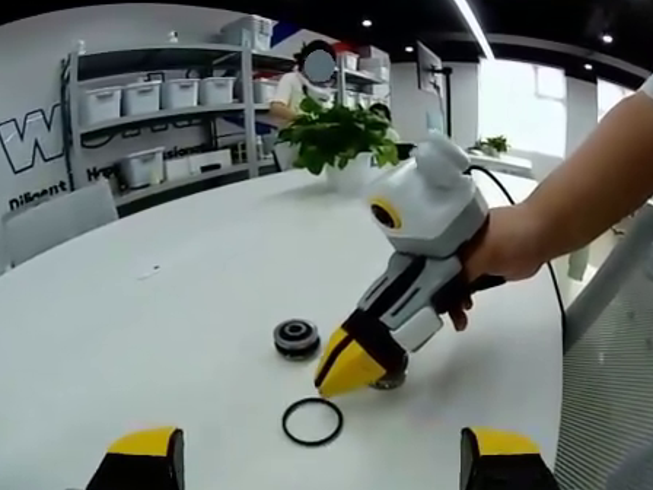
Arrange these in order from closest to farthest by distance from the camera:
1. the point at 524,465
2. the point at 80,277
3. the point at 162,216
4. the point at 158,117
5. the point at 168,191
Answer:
the point at 524,465
the point at 80,277
the point at 162,216
the point at 158,117
the point at 168,191

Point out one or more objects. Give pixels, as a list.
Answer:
- ring [312, 420]

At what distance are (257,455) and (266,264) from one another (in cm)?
31.7

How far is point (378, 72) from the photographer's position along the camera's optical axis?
13.661 ft

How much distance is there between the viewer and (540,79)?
3949 millimetres

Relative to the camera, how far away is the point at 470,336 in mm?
284

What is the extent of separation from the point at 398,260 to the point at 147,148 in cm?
285.4

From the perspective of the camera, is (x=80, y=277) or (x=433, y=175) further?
(x=80, y=277)

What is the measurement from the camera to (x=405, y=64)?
515.4cm

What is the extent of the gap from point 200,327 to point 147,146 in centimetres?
271.6

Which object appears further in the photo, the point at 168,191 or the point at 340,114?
the point at 168,191

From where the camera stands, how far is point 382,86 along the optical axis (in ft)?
15.384

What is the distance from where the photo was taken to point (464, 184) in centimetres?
19.4

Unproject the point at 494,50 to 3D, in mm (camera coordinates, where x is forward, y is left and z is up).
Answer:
(4148, -2929, 3671)

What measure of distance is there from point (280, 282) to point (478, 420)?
0.299 meters

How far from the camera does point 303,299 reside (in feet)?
1.196

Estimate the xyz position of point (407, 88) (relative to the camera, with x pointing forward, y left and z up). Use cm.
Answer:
(526.9, -150.2, 307.2)

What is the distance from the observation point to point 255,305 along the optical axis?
355 mm
